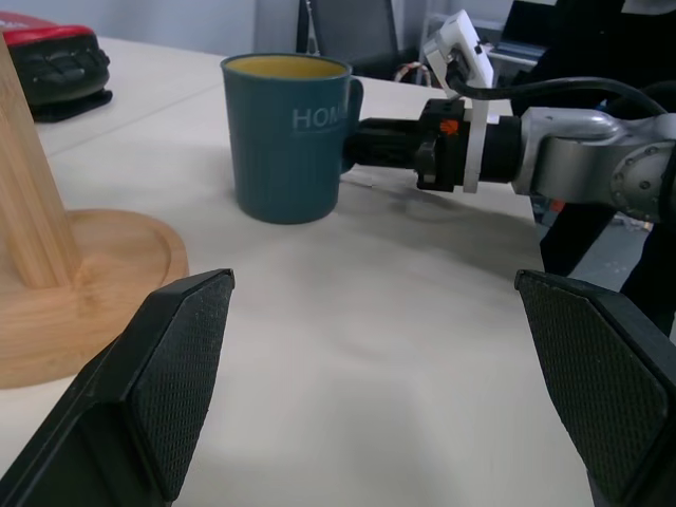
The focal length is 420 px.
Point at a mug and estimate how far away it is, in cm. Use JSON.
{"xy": [285, 136], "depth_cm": 24.3}
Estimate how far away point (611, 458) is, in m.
0.067
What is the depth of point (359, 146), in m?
0.296
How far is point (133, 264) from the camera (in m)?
0.219
